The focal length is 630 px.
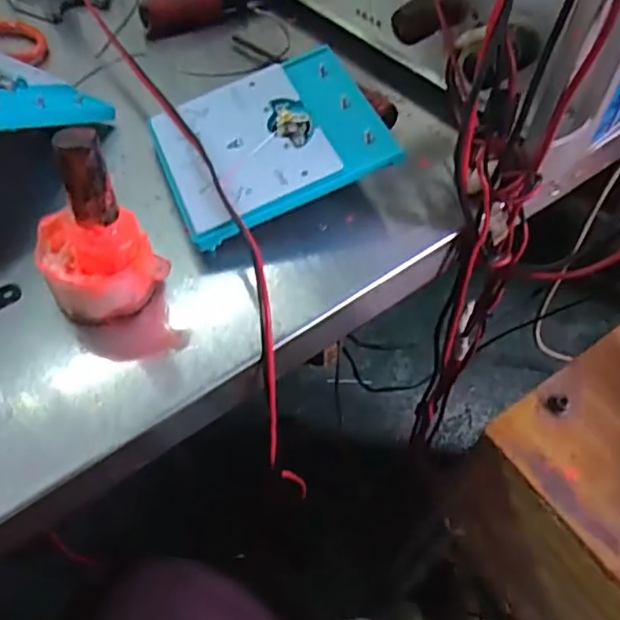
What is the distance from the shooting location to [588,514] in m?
0.360

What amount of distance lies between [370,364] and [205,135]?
0.847 m

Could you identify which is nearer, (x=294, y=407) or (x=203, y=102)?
(x=203, y=102)

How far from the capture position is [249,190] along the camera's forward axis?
31.1cm

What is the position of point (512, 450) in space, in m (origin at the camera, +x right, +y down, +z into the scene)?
(0.123, 0.085, 0.380)

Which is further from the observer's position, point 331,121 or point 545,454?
point 545,454

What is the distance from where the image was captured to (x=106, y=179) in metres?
0.246

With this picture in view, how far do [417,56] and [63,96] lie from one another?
210mm

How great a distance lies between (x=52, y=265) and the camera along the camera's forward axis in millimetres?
274

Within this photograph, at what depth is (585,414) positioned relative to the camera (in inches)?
15.63

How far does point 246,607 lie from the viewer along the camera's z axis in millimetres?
388

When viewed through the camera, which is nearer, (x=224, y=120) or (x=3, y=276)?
(x=3, y=276)

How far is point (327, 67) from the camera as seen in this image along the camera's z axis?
1.146 feet

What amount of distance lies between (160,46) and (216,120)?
0.124m

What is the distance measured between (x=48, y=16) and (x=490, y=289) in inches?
13.78

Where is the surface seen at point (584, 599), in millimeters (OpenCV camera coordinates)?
(169, 178, 386)

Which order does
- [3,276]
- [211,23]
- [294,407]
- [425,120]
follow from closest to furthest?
[3,276] < [425,120] < [211,23] < [294,407]

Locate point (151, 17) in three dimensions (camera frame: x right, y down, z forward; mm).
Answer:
(-105, -193, 413)

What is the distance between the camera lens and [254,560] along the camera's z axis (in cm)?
61.7

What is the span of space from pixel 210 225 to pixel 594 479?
10.61 inches

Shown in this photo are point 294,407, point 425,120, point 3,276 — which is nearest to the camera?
point 3,276

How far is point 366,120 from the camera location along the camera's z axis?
325mm

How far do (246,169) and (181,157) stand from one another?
38 mm
